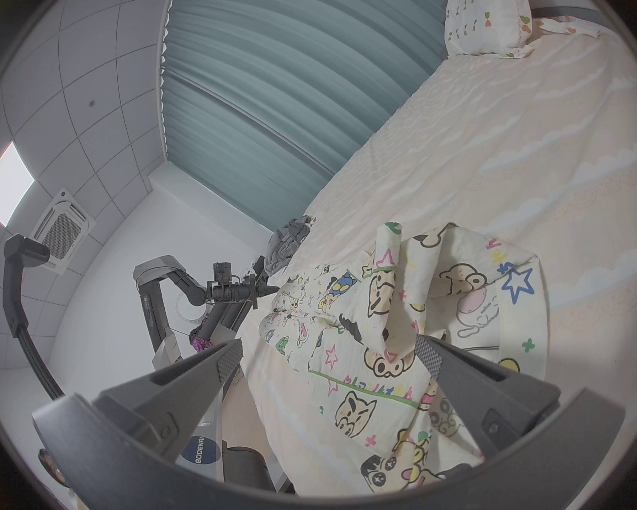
If I'm looking through this camera, how far away is pixel (331,268)? Round it.
0.4 m.
Is pixel (289,258) at a shallower depth than pixel (314,109)? (Y/N)
Y.
Estimate the real-world distance between pixel (314,109) and pixel (256,103). Round it.
0.6 m.
From this vantage point, how far off is pixel (256,103)? Round it.
1.3 m.
how far away is pixel (240,225) from the camera in this shot
Round it.
2.8 m.
Please compare pixel (193,345) and pixel (297,383) and say which is nearer to the camera.
Pixel (297,383).
